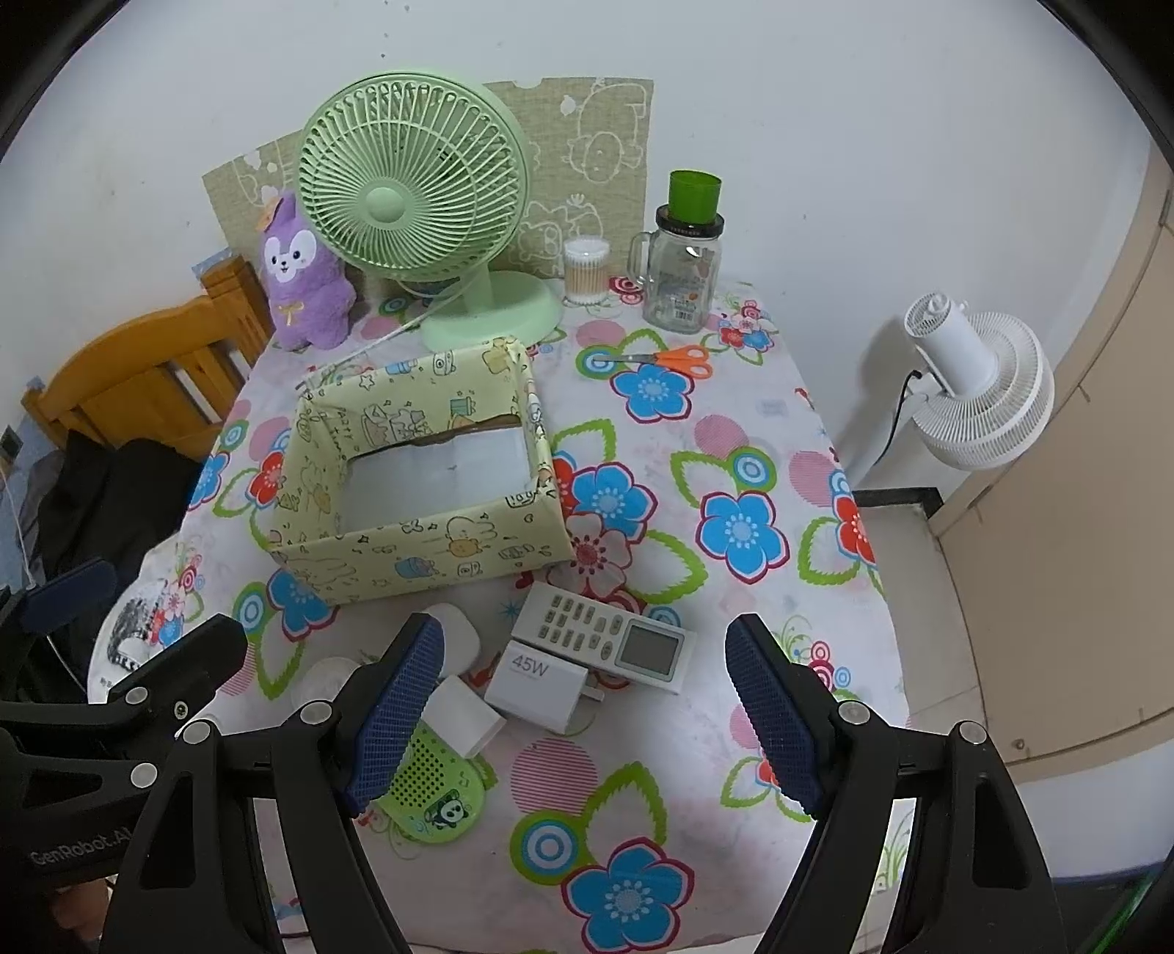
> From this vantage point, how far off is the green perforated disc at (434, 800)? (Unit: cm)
24.3 centimeters from the camera.
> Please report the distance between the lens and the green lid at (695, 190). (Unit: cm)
Maybe 35.1 centimeters.
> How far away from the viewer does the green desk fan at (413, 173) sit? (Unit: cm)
Roughly 25.5 centimeters.
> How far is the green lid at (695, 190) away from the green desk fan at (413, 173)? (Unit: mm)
roughly 260 millimeters
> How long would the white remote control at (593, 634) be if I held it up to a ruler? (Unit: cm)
Probably 12.0 centimeters.
